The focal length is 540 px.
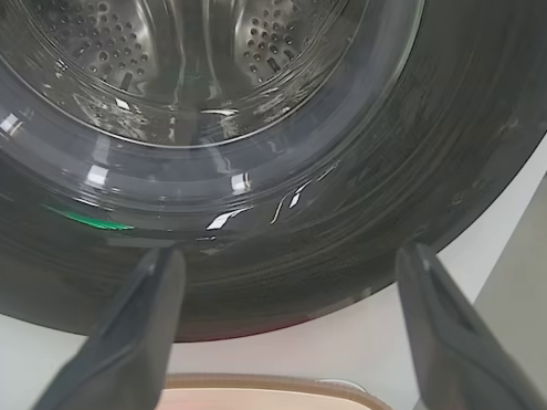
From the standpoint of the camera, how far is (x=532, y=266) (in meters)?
1.04

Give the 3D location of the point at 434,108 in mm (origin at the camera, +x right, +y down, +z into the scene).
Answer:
(110, -66, 359)

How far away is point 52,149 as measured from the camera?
0.39 meters

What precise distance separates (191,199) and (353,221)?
124 mm

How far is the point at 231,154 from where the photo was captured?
1.345 feet

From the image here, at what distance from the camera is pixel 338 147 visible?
39.5 centimetres

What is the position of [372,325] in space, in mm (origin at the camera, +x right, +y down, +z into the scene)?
(87, 105, 462)

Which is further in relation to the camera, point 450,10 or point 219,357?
point 219,357

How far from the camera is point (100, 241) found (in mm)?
390

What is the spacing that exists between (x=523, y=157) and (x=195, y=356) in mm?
323

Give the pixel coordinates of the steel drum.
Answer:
(156,10)

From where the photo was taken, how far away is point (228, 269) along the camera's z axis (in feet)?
1.33

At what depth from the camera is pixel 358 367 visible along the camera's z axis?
49.5 centimetres

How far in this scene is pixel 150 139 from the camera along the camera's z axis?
1.322 ft

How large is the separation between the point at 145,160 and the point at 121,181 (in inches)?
0.94

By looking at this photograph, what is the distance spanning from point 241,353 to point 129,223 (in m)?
0.17

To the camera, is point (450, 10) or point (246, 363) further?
point (246, 363)
